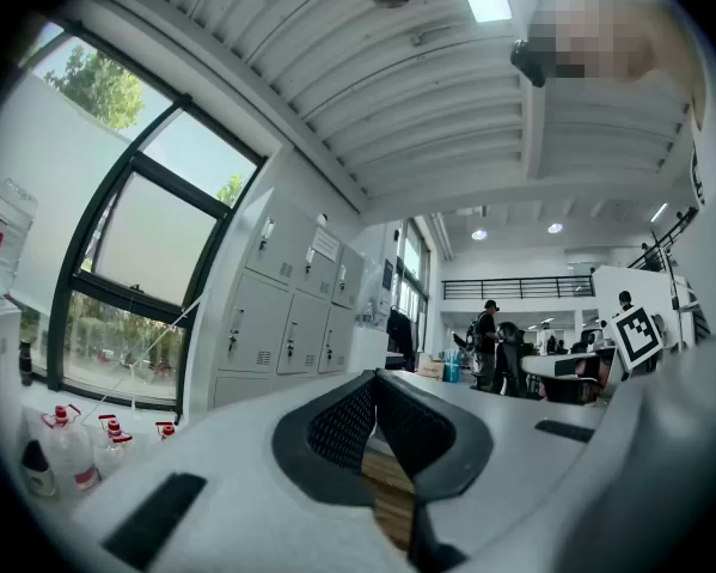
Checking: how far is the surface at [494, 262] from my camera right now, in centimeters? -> 535.5 cm.
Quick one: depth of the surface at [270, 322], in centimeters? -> 84.1 cm.
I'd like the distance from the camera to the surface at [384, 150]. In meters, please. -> 1.507 m.
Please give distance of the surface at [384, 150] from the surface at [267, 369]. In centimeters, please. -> 201.4 cm.
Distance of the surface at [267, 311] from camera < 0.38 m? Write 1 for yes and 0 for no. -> 0
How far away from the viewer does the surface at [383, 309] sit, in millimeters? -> 2701 mm.
